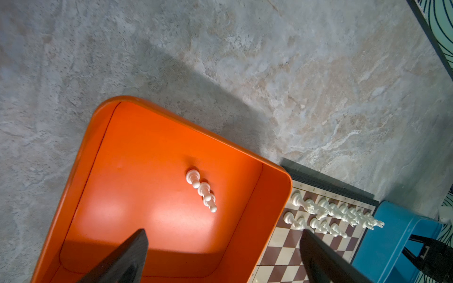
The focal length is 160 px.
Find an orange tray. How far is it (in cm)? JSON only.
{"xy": [128, 191], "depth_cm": 16.5}
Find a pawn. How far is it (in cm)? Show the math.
Location: (192, 176)
Endpoints: (192, 169), (193, 187)
Size in pixels = sqrt((193 - 192)**2 + (187 - 169)**2) = 18 px
Actual size ~ 2.1 cm
Depth = focal length * actual size / size in pixels = 160 * 2.1 / 18 = 18.7 cm
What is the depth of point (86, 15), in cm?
12.7
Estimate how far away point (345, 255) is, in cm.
33.9
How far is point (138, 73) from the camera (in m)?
0.148
